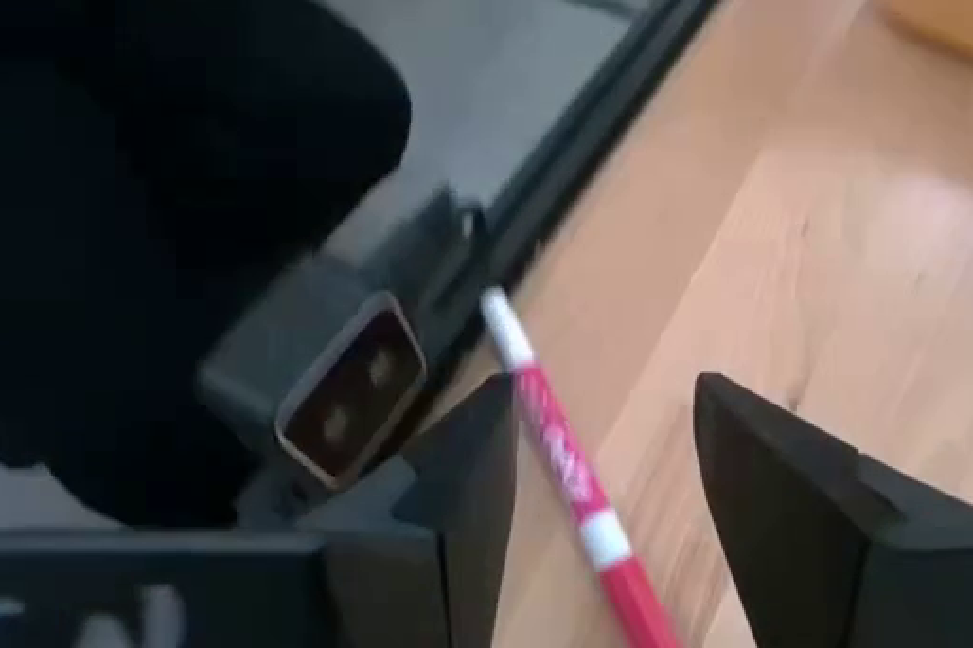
**Suppose you drive the end effector forward by 0.04 m. Would you still come up short of the pink marker near (565, 463)? (yes/no)**
yes

**Which way and how far, horizontally and vertically, to line the fingers up with the pink marker near (565, 463)? (Unit: m)**
left 0.003 m / down 0.055 m

